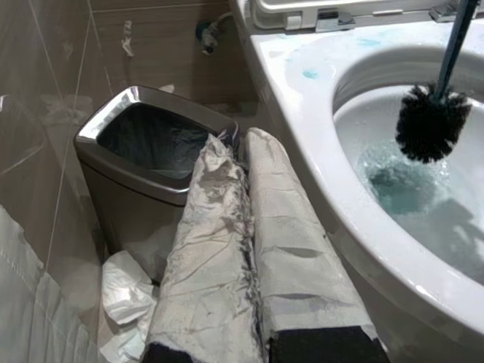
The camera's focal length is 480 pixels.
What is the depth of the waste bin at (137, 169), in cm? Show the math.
Actual size ≈ 27.6 cm
Opposite edges: (104, 233), (176, 95)
Size in pixels = √((176 − 104)² + (233 − 95)²) = 156 px
Depth = focal length × actual size ÷ size in pixels = 480 × 27.6 ÷ 156 = 84.9 cm
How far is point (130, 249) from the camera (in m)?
0.867
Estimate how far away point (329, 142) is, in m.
0.538
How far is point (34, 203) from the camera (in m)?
0.598
